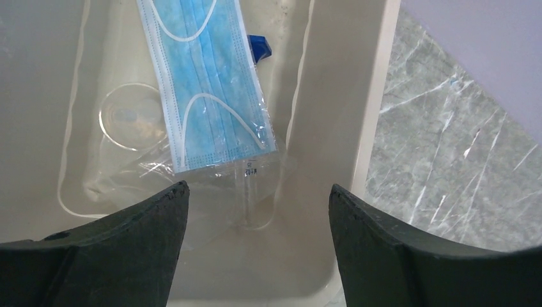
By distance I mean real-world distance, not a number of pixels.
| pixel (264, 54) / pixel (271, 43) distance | 37 mm |
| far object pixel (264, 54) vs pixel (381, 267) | pixel (264, 54) |
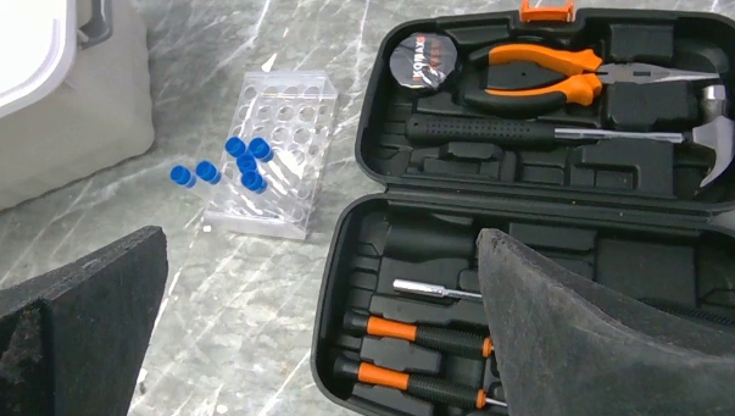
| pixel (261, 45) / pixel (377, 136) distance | 173 mm |
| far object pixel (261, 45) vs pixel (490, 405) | pixel (261, 45) |
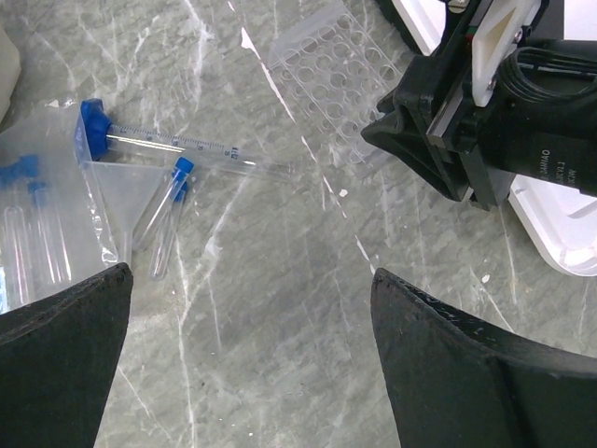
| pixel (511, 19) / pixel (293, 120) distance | 221 mm |
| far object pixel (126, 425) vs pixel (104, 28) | pixel (104, 28) |
